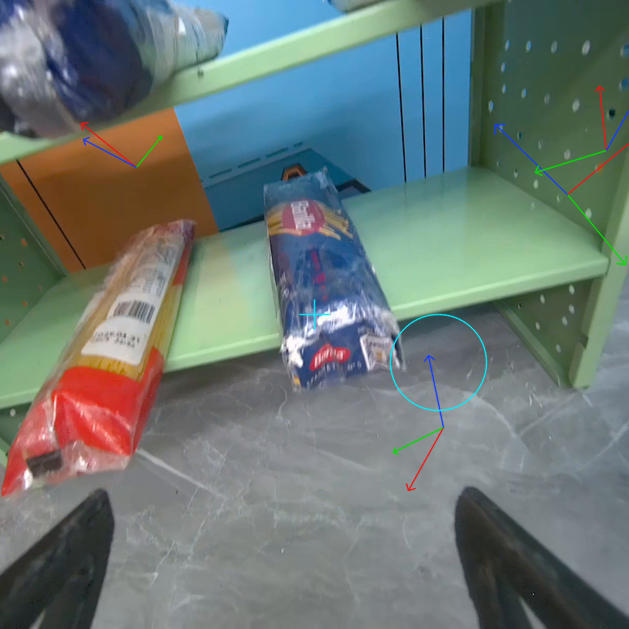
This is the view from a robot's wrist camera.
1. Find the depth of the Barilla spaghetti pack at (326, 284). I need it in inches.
About 7.6 in.
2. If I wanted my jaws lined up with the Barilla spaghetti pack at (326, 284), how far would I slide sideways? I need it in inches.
1.0 in right to line up with the Barilla spaghetti pack at (326, 284).
